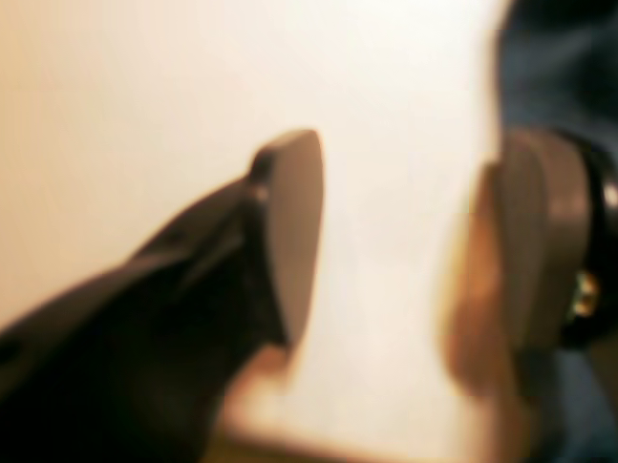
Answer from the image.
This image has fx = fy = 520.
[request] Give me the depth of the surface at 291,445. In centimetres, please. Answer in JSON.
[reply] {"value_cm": 13.0}
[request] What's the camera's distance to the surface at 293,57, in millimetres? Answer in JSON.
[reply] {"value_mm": 118}
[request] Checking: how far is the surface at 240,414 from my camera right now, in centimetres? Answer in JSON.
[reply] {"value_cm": 13.0}
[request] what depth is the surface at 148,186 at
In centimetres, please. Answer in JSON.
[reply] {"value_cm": 12.7}
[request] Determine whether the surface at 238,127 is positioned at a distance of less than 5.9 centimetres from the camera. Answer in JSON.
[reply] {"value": false}
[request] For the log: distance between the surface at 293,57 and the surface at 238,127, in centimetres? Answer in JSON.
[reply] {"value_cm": 2.0}
